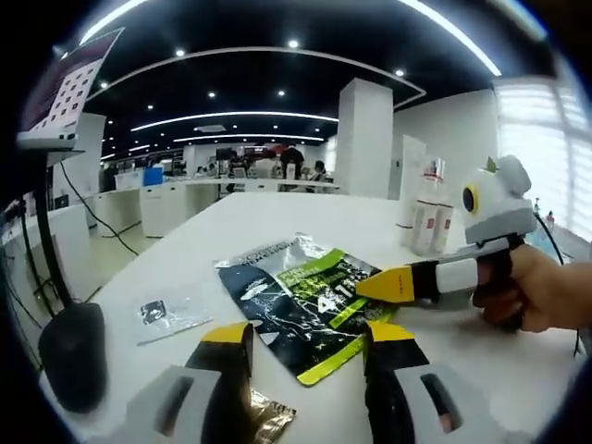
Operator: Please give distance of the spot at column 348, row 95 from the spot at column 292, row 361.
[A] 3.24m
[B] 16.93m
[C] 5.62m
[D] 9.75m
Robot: [A]
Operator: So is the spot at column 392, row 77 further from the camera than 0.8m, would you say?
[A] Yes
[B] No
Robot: [A]
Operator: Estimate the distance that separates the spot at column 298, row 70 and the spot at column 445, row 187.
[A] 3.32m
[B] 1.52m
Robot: [A]
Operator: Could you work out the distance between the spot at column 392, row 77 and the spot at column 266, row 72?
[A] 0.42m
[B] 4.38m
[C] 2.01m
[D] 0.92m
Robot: [C]
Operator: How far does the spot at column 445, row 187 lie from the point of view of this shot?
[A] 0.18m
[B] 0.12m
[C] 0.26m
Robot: [C]
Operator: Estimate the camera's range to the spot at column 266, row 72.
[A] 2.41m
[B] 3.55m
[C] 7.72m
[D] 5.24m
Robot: [A]
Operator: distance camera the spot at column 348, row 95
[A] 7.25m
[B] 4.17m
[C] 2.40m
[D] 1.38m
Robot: [C]
